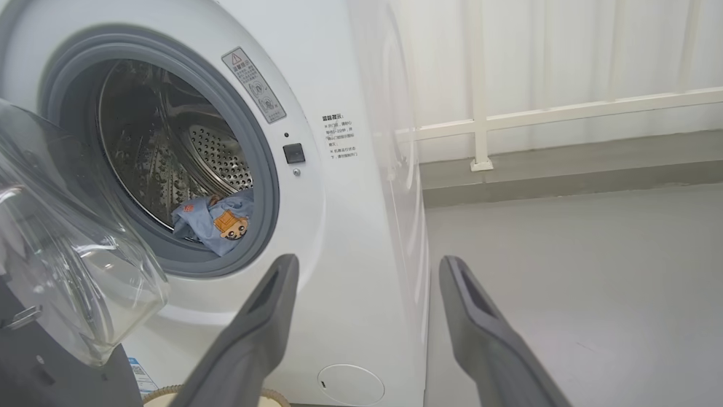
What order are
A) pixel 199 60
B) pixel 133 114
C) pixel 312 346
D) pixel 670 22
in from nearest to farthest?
pixel 199 60 < pixel 312 346 < pixel 133 114 < pixel 670 22

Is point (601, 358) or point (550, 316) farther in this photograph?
point (550, 316)

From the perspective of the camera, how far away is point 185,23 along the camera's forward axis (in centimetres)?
34.0

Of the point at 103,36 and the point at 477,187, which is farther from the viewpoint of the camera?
the point at 477,187

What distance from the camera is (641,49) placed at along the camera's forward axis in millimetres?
975

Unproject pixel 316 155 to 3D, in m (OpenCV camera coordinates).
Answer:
(-0.048, -0.050, 0.379)

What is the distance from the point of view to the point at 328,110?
0.340 meters

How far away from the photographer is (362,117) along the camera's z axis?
33.8cm

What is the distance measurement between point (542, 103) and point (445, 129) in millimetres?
301

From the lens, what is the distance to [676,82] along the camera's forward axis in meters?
0.997

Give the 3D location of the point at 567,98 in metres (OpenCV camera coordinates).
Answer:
(0.617, -0.313, 1.071)

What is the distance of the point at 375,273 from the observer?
1.366ft

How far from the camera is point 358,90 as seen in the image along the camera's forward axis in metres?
0.328

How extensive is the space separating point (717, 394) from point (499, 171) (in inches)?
30.83

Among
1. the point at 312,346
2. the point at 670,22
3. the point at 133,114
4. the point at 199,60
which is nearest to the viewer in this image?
the point at 199,60

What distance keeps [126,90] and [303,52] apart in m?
0.379

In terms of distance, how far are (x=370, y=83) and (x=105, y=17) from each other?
27.8 cm

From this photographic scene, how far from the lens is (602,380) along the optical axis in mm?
527

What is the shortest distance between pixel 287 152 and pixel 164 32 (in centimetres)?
16.6

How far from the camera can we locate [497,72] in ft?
3.499

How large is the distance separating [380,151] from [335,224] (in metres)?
0.095

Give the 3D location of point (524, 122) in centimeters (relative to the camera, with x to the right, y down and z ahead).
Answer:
(49.6, -24.7, 109.1)
